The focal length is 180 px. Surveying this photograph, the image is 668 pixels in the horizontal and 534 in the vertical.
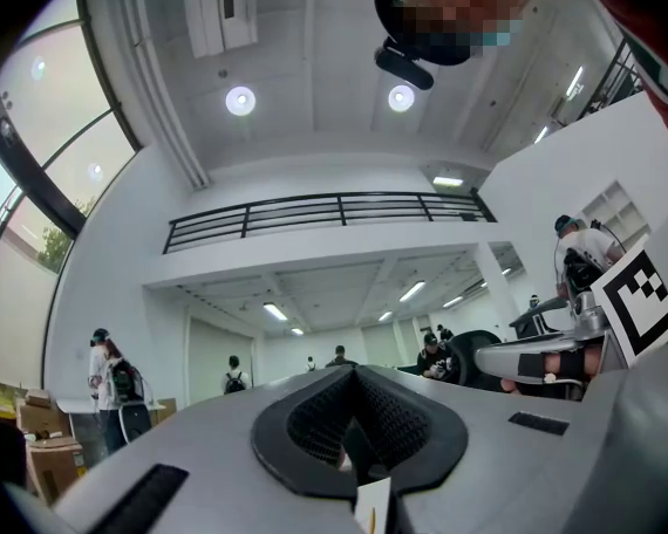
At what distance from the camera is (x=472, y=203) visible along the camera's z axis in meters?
3.142

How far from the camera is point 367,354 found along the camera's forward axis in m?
6.336

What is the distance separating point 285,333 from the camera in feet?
20.735

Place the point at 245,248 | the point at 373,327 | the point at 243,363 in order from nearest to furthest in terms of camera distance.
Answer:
1. the point at 245,248
2. the point at 243,363
3. the point at 373,327

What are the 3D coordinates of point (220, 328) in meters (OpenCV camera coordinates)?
(-2.917, 1.526, 4.011)

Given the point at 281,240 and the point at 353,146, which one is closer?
the point at 281,240

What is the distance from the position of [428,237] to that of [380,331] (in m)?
5.483

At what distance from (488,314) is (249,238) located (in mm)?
7855

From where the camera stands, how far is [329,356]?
6.194 m

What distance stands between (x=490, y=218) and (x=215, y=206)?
5.385m

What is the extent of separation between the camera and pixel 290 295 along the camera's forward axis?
347.9cm

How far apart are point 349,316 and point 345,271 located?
3199 millimetres

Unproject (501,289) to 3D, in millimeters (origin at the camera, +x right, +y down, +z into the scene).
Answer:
(2449, 304, 1955)

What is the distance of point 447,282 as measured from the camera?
439.6cm

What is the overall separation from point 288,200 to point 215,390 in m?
4.203

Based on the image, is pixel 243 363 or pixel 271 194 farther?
pixel 243 363

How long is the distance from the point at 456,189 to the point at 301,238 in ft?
19.780

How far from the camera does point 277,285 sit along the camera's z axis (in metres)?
2.794

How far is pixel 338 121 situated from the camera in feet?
12.238

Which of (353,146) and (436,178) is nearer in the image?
(353,146)

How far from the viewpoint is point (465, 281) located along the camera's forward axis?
462.3cm

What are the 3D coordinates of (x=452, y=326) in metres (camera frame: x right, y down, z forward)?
(5.365, 2.652, 6.724)

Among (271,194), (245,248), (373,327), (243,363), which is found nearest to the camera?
(245,248)
